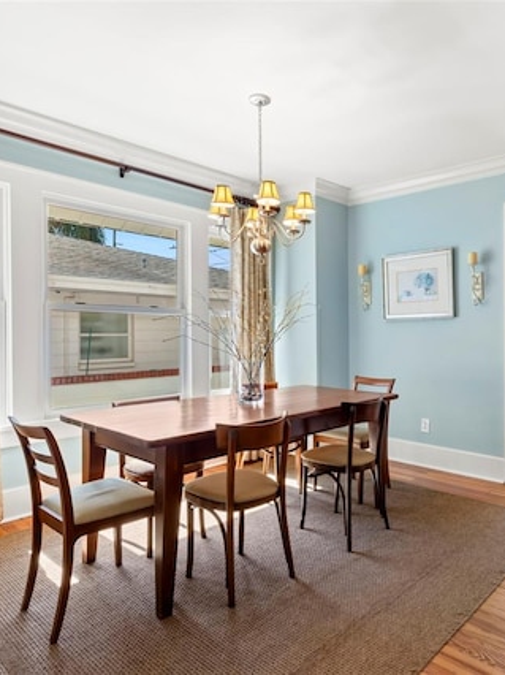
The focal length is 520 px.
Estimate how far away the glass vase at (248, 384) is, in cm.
322.9
